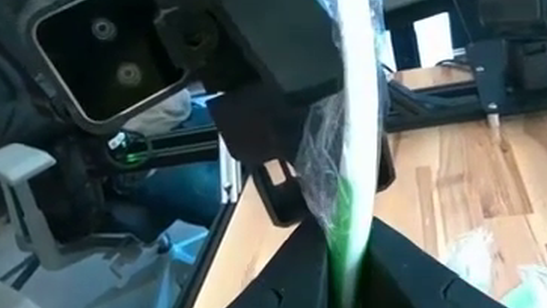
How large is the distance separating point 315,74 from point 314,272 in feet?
0.128

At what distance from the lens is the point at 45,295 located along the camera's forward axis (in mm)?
1936

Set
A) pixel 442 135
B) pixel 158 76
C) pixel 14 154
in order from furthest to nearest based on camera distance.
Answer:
pixel 14 154, pixel 442 135, pixel 158 76

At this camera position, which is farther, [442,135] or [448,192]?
[442,135]

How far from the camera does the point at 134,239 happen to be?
1.288m

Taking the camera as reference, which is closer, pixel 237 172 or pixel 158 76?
pixel 158 76

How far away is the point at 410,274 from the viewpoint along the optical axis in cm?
7.5

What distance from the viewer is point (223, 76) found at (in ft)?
0.508

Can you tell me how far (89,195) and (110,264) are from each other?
0.223 meters

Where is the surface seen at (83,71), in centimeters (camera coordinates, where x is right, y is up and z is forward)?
(-6.5, 2.8, 17.0)

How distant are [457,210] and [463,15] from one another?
559mm

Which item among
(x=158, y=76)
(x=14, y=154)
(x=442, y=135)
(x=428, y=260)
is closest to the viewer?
(x=428, y=260)

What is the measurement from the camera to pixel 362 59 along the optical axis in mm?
86

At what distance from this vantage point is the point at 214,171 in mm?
1145

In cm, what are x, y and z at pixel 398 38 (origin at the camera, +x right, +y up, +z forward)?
(26.3, 24.1, 100.6)

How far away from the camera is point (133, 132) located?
2.590 feet

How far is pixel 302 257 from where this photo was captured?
82 mm

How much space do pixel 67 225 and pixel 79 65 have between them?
1.217 meters

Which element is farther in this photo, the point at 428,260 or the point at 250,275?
the point at 250,275

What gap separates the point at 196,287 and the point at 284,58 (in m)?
0.423

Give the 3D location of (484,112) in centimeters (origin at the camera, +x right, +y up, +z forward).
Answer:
(25.5, 5.0, 57.5)

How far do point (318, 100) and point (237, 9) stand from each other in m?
0.034

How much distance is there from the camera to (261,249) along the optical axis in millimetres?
506
